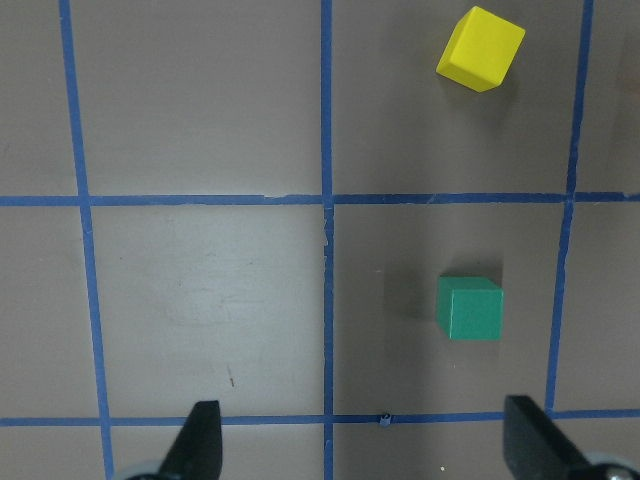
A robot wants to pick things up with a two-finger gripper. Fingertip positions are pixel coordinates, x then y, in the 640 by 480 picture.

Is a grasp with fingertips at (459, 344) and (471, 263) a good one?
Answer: Yes

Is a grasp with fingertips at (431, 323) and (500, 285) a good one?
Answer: Yes

